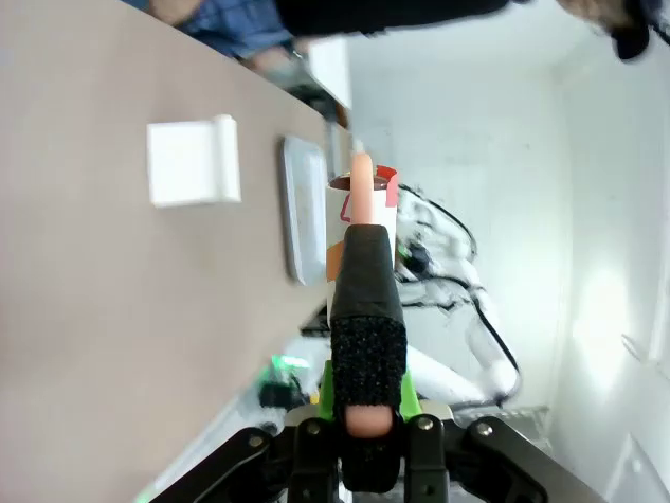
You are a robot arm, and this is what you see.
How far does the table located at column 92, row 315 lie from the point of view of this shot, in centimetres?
34 cm

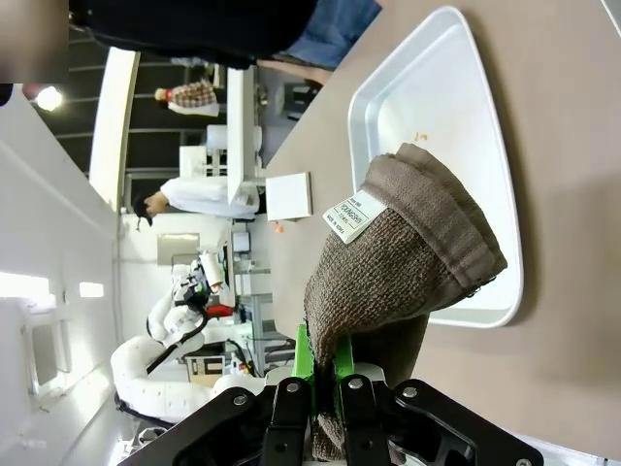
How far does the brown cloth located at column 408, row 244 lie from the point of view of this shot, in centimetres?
12 cm

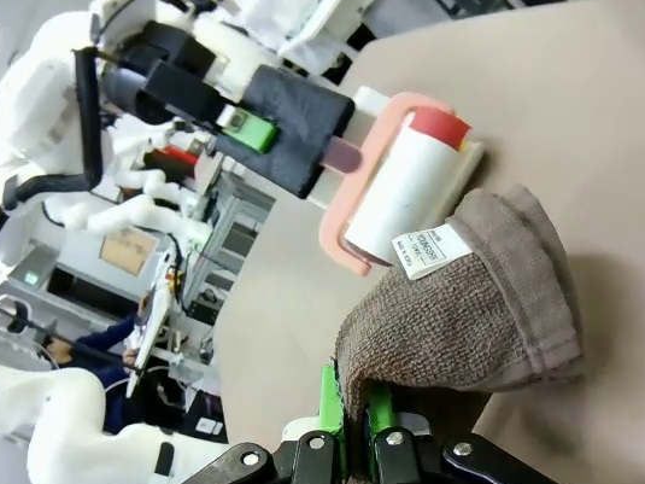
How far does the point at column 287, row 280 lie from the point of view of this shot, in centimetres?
57 cm

